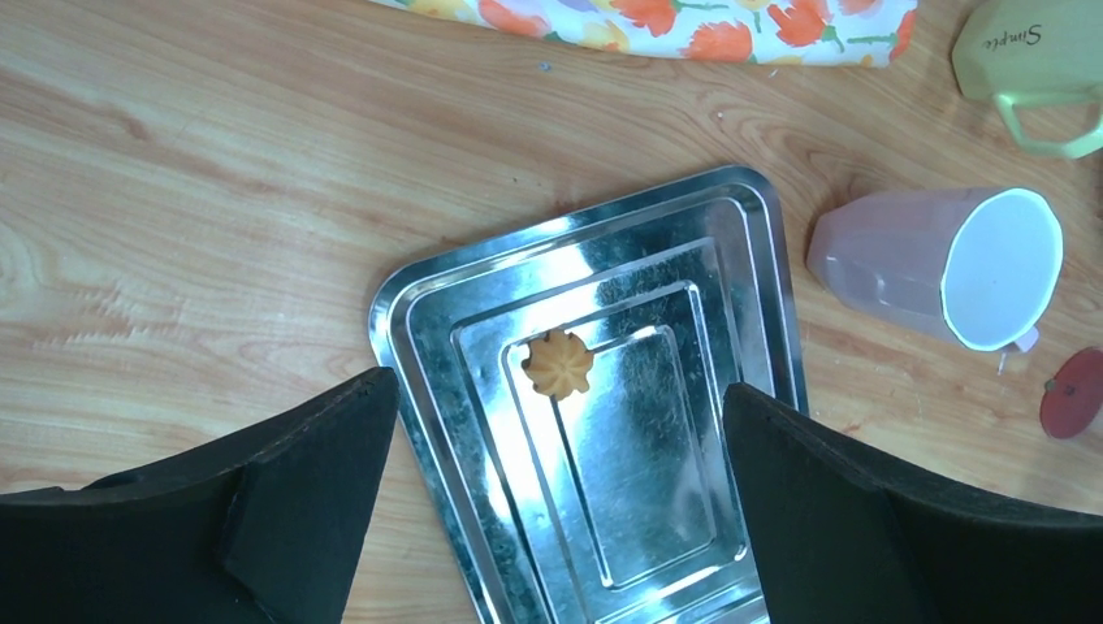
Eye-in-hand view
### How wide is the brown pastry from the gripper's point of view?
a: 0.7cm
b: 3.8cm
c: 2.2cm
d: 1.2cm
b

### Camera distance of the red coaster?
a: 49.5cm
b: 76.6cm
a

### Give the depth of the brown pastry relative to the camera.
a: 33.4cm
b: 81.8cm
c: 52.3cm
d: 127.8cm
a

